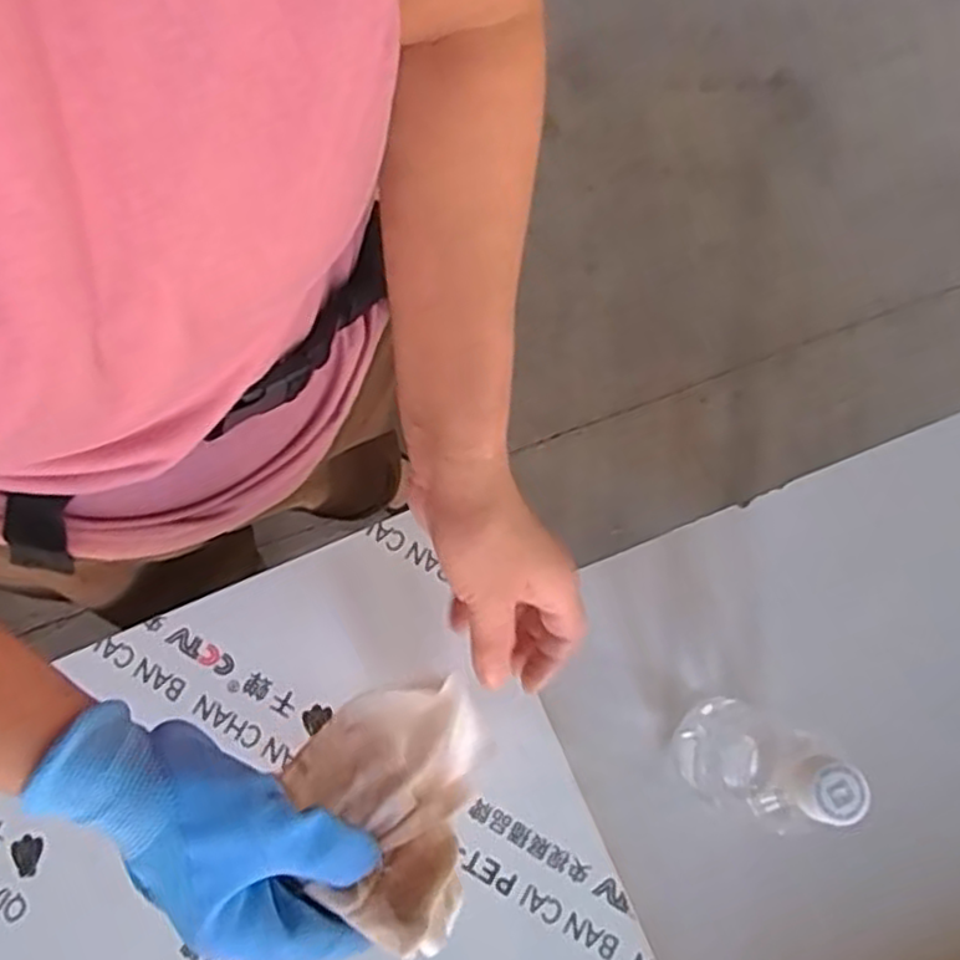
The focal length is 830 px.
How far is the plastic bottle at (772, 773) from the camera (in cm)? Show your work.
Edge pixels: (678, 726), (863, 818)
True span: about 12.0 cm
Apparent span = sqrt((863 - 678)^2 + (818 - 726)^2) = 207 px
Distance = focal length * true span / apparent span = 830 * 12.0 / 207 = 48.1 cm
